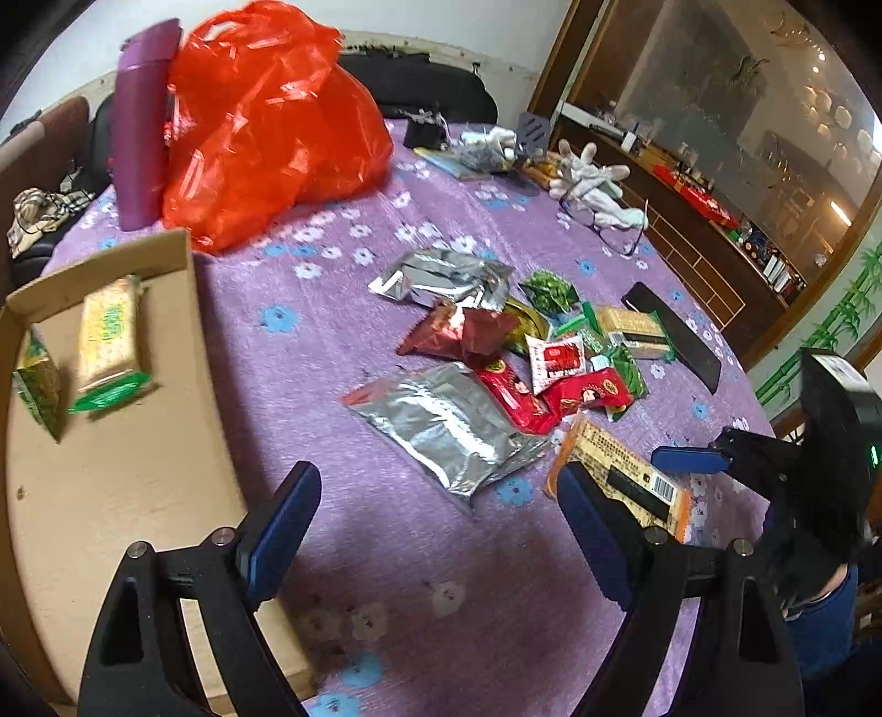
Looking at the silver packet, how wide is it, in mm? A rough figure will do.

80

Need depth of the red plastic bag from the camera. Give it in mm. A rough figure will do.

188

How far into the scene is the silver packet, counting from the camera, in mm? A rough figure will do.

175

